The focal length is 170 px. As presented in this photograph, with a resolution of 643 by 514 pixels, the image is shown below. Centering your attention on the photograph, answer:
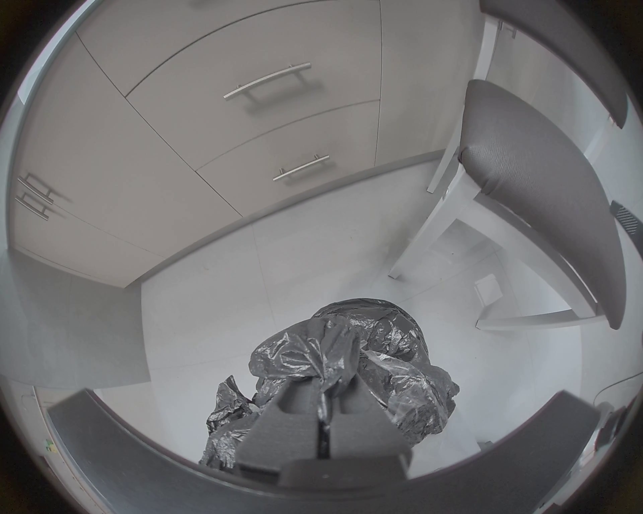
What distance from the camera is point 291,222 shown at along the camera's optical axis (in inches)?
24.21

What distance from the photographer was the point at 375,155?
18.21 inches

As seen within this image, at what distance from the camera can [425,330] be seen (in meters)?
0.436

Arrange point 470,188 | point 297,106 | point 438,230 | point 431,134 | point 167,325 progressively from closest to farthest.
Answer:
point 470,188
point 438,230
point 297,106
point 431,134
point 167,325

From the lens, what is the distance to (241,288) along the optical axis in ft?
1.869

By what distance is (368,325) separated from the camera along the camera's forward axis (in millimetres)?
243

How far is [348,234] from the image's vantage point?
56.7 cm

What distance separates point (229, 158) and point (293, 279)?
386mm

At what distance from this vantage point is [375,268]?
0.519 meters

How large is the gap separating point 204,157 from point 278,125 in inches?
6.72

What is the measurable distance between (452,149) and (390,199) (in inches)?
10.48

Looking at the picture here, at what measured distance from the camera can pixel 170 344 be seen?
0.542 m

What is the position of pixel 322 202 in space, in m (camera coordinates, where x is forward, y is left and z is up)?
(0.620, -0.004, 0.201)

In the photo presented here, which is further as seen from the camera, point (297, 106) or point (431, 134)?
point (431, 134)

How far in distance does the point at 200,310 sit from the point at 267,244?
1.227ft

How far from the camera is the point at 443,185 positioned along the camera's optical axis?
22.29 inches

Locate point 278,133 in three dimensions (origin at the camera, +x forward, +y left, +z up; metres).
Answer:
(0.317, 0.091, 0.266)

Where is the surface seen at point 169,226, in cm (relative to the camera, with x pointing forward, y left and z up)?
(41.2, 45.7, 9.4)

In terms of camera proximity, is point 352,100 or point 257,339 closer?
point 352,100

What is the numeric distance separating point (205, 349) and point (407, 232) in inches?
32.67

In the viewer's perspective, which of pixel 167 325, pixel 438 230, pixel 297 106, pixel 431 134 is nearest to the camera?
pixel 438 230

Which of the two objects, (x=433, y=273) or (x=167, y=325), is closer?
(x=433, y=273)

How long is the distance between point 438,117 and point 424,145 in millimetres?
108
